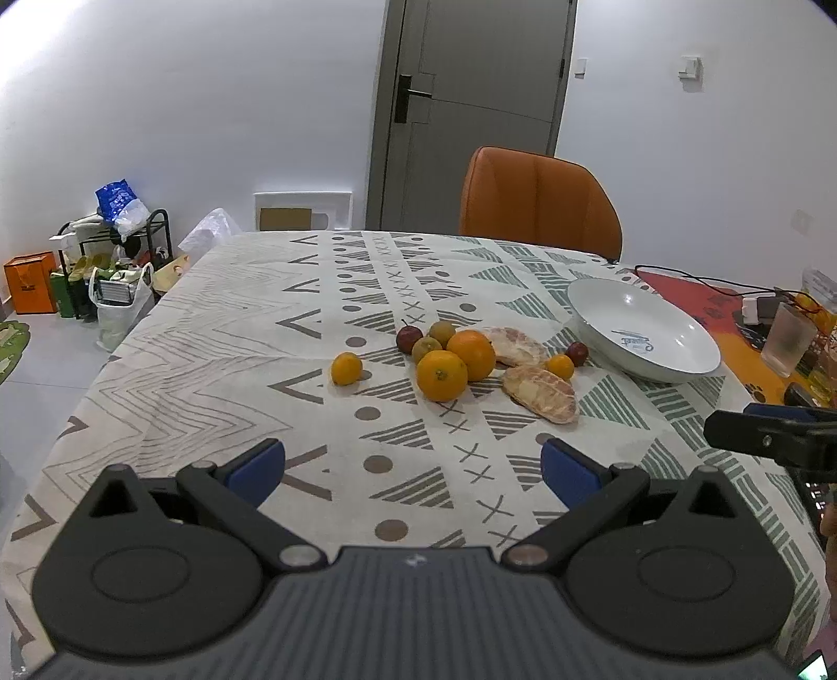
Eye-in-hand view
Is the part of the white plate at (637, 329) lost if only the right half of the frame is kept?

No

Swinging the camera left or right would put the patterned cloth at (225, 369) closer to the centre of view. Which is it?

Left

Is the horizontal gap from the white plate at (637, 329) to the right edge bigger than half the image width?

No

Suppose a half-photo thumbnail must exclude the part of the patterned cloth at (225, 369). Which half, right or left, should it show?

Right

